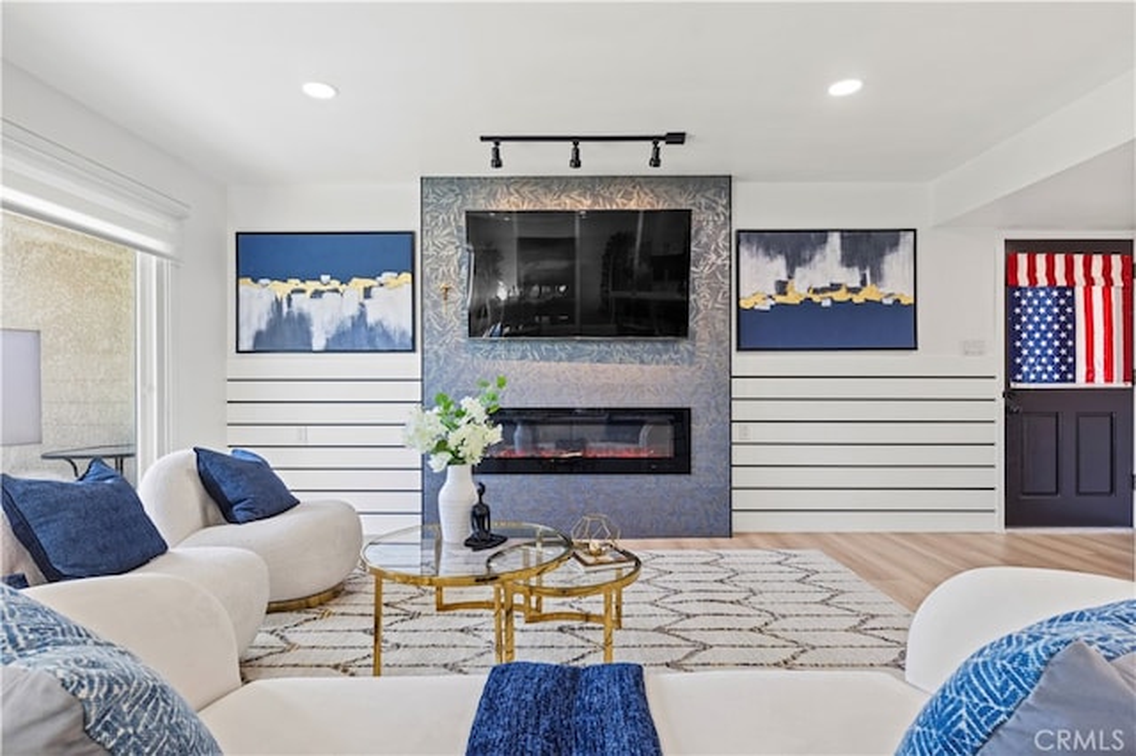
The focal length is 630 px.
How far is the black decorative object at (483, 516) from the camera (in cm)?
254.9
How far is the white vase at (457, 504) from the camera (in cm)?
258.0
